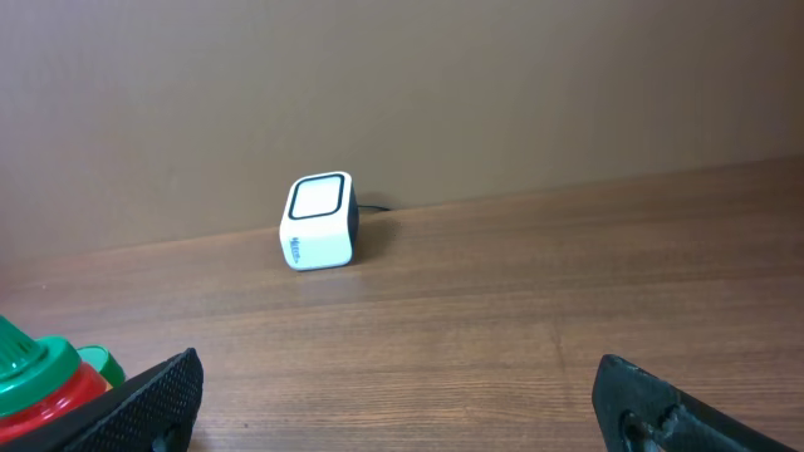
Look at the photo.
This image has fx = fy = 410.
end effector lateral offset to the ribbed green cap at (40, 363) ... 22.5 centimeters left
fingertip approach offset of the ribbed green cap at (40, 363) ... 12.1 centimeters
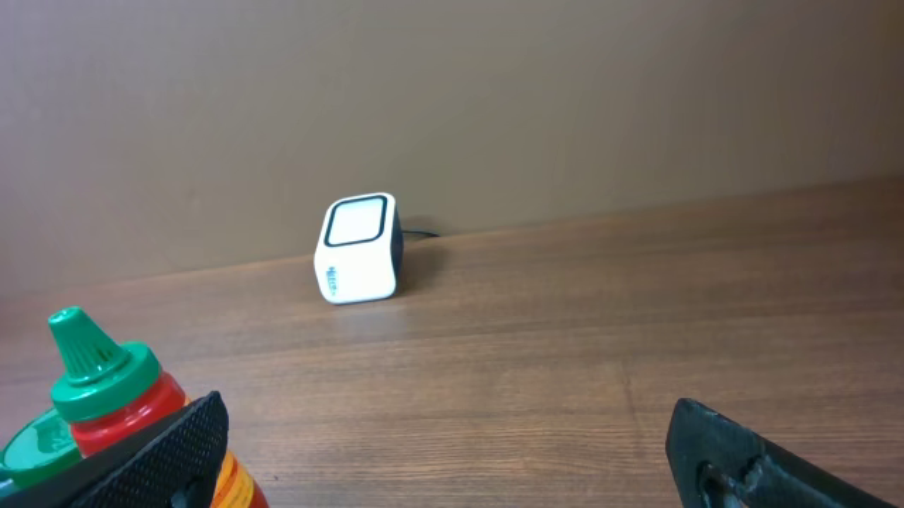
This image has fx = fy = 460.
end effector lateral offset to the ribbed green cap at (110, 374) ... 14.0 centimeters left
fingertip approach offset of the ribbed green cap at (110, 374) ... 7.7 centimeters
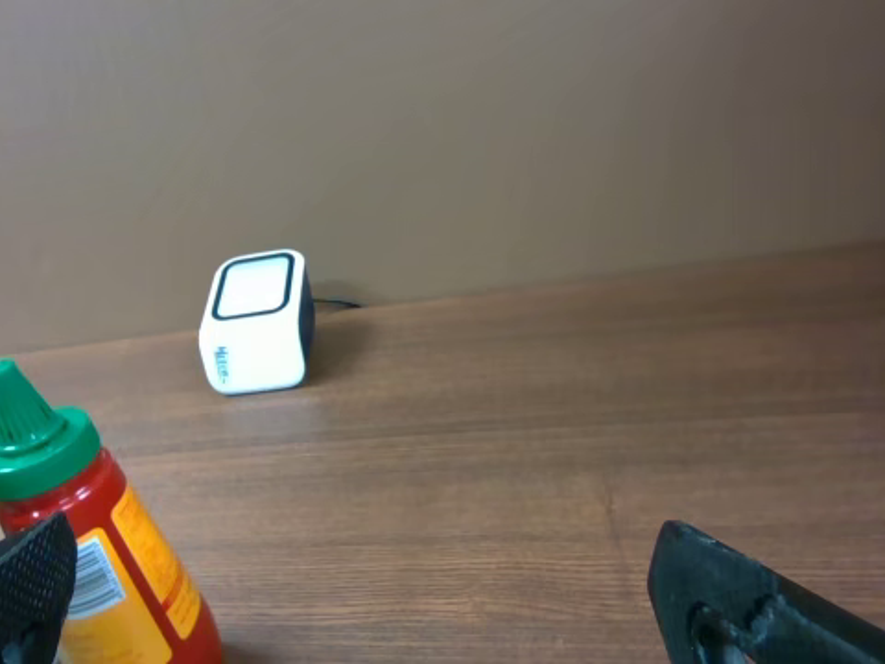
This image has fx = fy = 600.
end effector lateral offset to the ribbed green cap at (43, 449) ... 11.1 centimeters left
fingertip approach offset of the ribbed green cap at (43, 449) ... 9.7 centimeters
